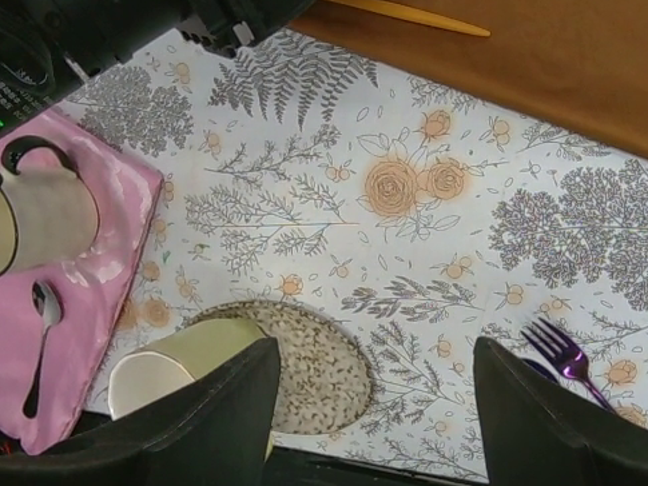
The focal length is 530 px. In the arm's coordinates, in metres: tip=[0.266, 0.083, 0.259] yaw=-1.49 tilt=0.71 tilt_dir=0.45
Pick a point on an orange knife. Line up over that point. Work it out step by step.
Orange knife: pixel (406, 12)
Where the gripper would land: (481, 239)
Offset right in the image ≈ -0.055 m
Offset up in the image ≈ 0.154 m
Image right, in the arm's axes = (cos(yaw), sin(yaw)) = (cos(-1.49), sin(-1.49)) = (0.081, -0.997)
Image up, in the arm's axes = (-sin(yaw), cos(yaw)) = (0.997, 0.081)
Move = offset right × image right + offset up × image up = -0.055 × (0.081, -0.997) + 0.154 × (0.997, 0.081) = (0.149, 0.067) m
New position = tip + move = (0.266, 0.083) + (0.149, 0.067) = (0.415, 0.150) m
Distance to move = √(0.149² + 0.067²) = 0.163 m
Lined up already (within 0.02 m)? 0.163 ≥ 0.02, so no
